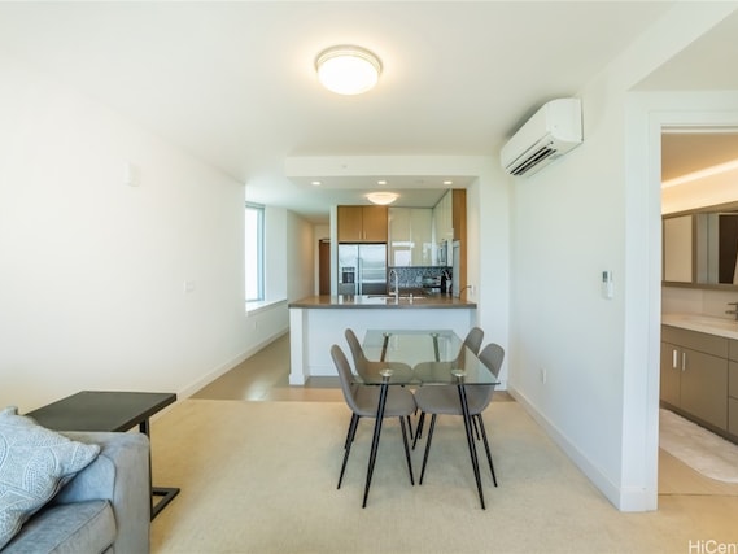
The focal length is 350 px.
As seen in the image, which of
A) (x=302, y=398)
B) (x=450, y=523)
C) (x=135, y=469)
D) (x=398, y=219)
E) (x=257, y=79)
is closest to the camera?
(x=135, y=469)

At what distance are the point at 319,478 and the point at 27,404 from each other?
5.63 feet

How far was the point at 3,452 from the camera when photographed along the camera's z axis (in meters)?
1.15

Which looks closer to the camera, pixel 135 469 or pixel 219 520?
pixel 135 469

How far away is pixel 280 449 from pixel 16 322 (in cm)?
170

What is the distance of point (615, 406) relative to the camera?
1.86m

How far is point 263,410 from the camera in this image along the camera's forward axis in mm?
3201

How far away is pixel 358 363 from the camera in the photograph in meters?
2.20

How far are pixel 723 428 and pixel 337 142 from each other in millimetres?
3767

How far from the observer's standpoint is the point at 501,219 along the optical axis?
3.55m

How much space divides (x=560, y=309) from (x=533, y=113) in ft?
4.71

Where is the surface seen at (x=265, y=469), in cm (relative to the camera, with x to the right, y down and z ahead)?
(-65, 121, 224)

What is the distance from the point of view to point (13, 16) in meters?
1.64

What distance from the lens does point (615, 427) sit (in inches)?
73.2

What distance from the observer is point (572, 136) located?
2.15 metres

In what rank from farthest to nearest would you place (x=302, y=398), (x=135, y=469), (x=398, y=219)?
(x=398, y=219) → (x=302, y=398) → (x=135, y=469)

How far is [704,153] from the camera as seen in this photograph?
2699 millimetres

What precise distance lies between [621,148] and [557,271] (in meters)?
0.95

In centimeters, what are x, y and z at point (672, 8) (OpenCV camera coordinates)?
(131, -116, 146)

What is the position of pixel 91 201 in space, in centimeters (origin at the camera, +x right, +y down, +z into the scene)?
(-187, -51, 243)

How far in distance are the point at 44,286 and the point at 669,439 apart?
4311mm

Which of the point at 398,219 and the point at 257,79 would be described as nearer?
the point at 257,79
